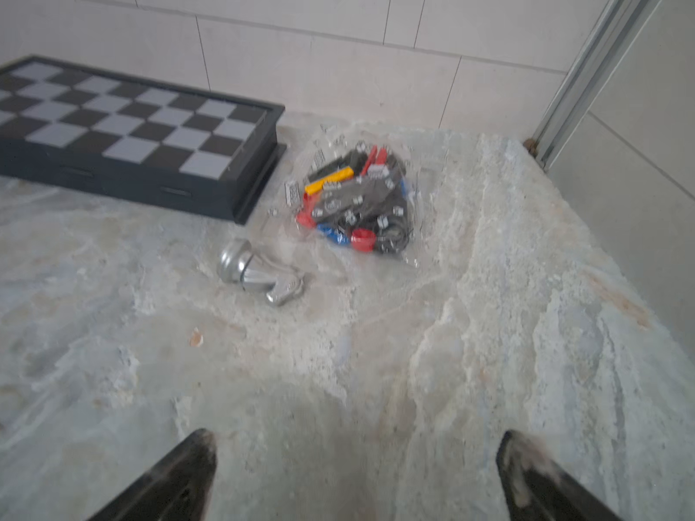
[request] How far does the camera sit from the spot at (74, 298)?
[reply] 18.0 cm.
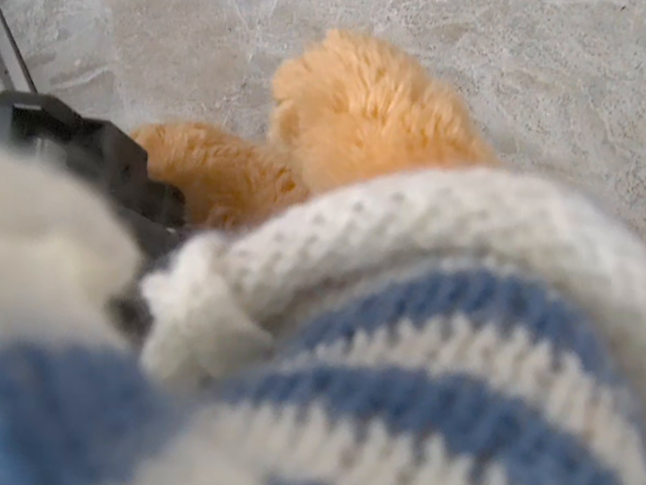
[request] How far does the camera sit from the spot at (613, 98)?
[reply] 36.8 cm.
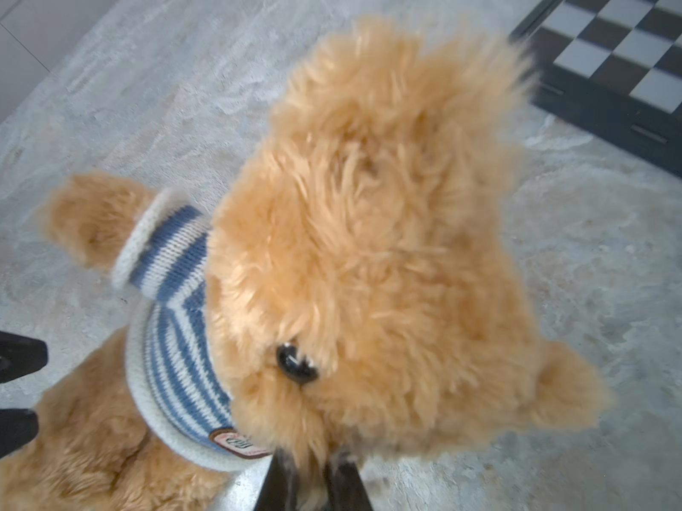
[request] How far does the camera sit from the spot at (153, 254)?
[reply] 10.8 cm.
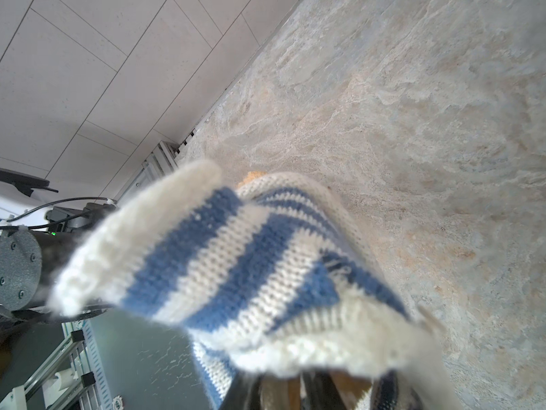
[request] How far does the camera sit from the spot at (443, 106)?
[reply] 37.8 cm.
